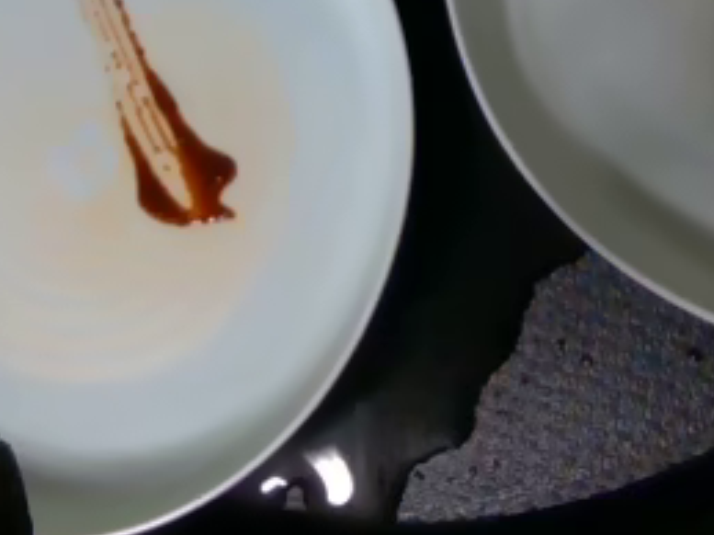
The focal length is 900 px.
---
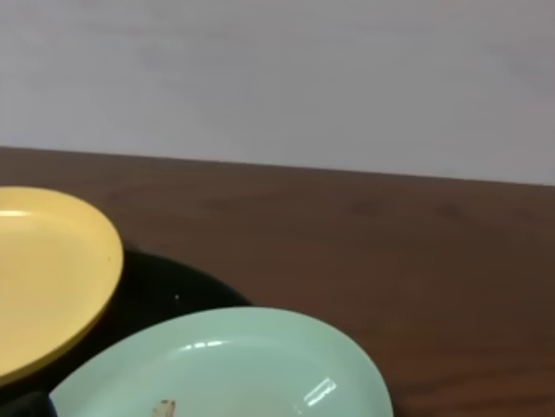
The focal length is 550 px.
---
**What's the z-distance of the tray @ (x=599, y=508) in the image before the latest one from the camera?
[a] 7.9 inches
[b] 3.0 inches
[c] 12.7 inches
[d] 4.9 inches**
[a] 7.9 inches

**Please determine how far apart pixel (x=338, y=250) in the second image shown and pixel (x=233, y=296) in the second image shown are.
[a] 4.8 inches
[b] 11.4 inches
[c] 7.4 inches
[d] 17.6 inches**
[a] 4.8 inches

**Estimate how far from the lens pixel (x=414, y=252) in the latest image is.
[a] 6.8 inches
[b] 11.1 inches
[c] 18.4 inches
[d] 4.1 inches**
[c] 18.4 inches

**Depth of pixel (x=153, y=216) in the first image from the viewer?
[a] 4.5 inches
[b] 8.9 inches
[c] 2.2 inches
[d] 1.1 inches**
[b] 8.9 inches

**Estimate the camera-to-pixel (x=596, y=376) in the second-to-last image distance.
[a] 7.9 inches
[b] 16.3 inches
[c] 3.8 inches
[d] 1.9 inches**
[a] 7.9 inches

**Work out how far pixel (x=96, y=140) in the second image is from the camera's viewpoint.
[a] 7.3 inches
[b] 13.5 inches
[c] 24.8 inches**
[c] 24.8 inches

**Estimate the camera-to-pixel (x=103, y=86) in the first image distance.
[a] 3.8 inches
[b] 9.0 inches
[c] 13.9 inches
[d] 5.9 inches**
[b] 9.0 inches

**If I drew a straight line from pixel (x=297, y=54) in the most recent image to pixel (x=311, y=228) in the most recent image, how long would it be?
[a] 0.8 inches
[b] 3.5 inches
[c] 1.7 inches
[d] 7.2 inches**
[d] 7.2 inches

